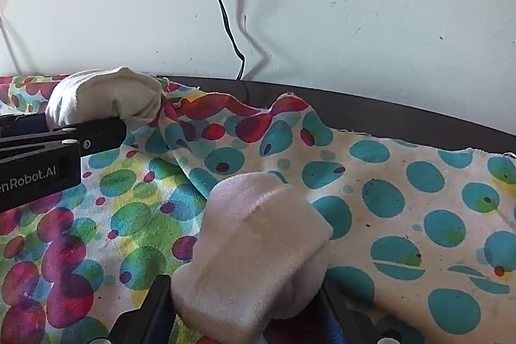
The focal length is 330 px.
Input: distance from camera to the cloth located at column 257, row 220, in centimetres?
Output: 9.9cm.
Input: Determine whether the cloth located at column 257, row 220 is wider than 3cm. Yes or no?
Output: Yes.
